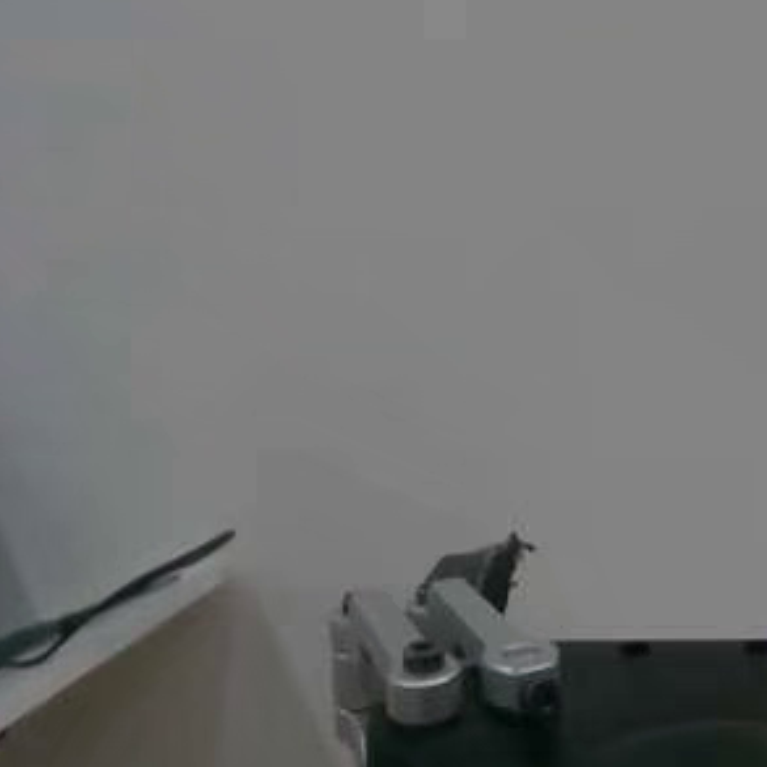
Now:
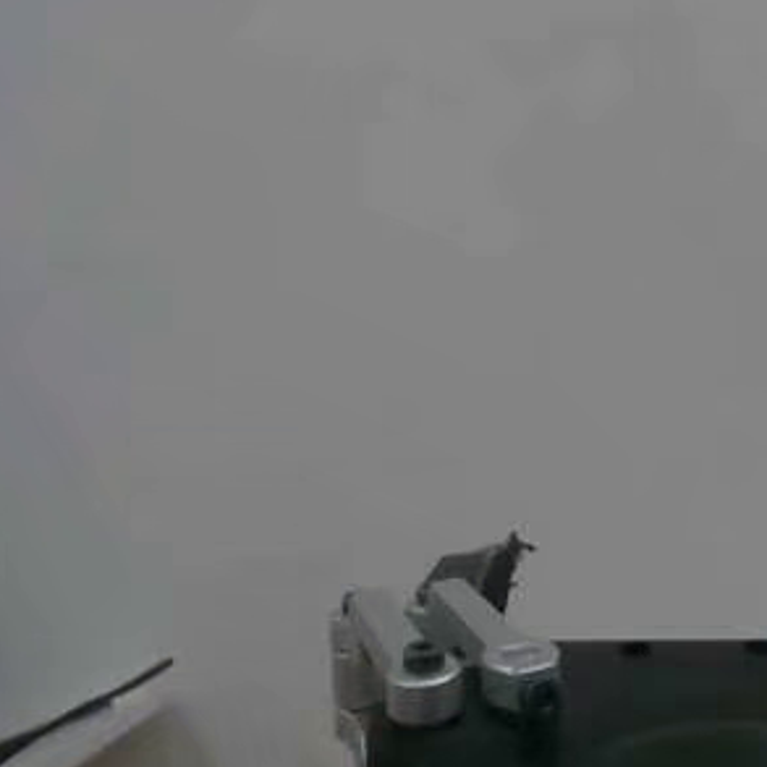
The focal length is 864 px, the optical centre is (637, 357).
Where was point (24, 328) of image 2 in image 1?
[69, 219]
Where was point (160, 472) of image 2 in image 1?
[209, 356]
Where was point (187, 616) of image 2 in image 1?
[242, 493]
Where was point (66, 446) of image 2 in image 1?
[117, 333]
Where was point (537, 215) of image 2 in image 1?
[566, 93]
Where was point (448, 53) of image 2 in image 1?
out of view
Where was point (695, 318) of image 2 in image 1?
[724, 192]
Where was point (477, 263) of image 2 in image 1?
[508, 142]
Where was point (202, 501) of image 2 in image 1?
[251, 383]
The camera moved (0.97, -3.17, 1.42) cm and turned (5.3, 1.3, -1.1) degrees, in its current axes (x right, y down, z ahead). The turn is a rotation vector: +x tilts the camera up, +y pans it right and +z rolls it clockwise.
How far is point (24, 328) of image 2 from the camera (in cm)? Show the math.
Same point in image 1: (69, 219)
Lens distortion: too large to triangulate
Estimated depth ≈ 64.0 cm
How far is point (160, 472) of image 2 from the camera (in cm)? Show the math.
Same point in image 1: (209, 356)
Lens distortion: small
With the camera's turn undone = (209, 356) rotated by (-5.3, -1.3, 1.1) degrees = (182, 428)
Shift in y = 428 - 472 = -44 px
Pixels from centre = 428 - 357 = 71 px
Depth = (focal length × move down - pixels from centre × move ahead) / shift = (864 × (-3.17) - 71 × 1.42) / (-44) = (-2738.88 - 100.82) / (-44) = -2839.7 / (-44) = 64.5 cm
